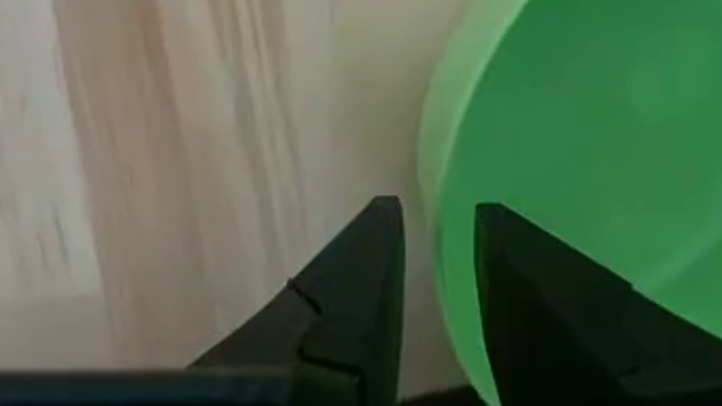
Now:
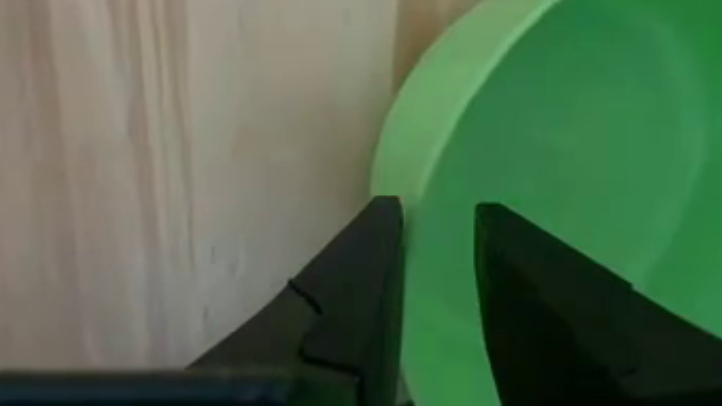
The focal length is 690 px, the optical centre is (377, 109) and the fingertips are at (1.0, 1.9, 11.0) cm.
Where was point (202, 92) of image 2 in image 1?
[301, 77]
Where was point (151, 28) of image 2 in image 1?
[250, 25]
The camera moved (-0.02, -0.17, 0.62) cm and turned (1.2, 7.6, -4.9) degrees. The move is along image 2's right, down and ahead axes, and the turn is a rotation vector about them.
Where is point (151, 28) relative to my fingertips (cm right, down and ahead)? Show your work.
Match in image 1: (250, 25)
Lens distortion: small
Without the rotation = (250, 25) rotated by (-1.2, -7.6, 4.9) degrees = (160, 22)
Parallax in x = 160 - 151 = 9 px, too small to triangulate
Depth by eye: about 13.2 cm
Right of the camera = (x - centre x) * depth / focal length = (151 - 377) * 13.2 / 690 = -4.3 cm
Down from the camera = (y - centre y) * depth / focal length = (28 - 109) * 13.2 / 690 = -1.5 cm
From the fingertips = (right, down, depth) - fingertips = (-4.3, -1.5, 13.2) - (1.0, 1.9, 11.0) = (-5.3, -3.4, 2.2) cm
Between the fingers? no
